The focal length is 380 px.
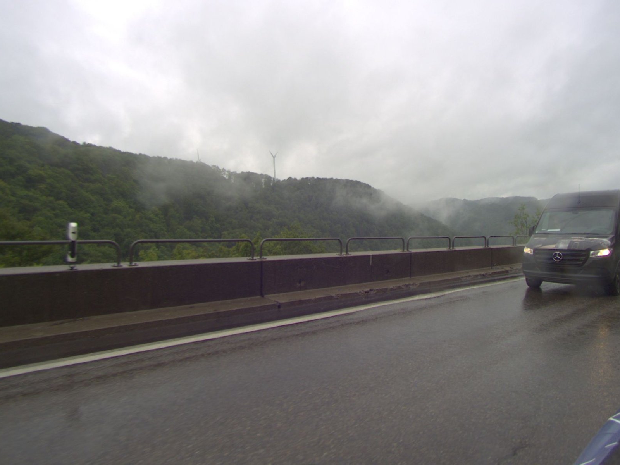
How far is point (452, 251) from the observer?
40.2ft

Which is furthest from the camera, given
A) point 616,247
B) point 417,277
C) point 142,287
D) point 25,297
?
point 417,277

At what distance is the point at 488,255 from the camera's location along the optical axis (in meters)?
13.8

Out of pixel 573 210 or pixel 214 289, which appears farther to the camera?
pixel 573 210

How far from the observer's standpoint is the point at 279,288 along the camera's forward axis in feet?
26.2

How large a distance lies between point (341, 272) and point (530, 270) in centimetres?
486

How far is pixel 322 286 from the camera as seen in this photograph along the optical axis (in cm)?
878

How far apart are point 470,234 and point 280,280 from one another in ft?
27.2

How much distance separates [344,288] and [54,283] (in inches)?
217

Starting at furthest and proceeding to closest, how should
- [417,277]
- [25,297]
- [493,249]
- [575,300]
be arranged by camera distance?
[493,249]
[417,277]
[575,300]
[25,297]

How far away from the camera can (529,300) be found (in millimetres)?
8027

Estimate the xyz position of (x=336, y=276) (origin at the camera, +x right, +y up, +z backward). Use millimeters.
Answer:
(636, -1000, -9034)

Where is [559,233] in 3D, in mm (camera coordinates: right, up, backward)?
(6333, -23, -9706)

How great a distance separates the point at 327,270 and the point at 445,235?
536cm

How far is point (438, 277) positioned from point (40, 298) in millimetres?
9240

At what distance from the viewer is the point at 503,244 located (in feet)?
49.3

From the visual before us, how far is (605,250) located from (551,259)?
1083 millimetres

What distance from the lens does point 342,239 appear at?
9.39 m

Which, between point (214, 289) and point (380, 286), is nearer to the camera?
point (214, 289)

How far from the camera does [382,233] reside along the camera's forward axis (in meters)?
9.82

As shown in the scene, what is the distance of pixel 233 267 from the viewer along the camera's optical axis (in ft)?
24.0

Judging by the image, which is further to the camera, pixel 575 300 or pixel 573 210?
pixel 573 210

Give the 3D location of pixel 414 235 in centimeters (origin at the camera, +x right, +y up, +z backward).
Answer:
(306, -7, -1126)
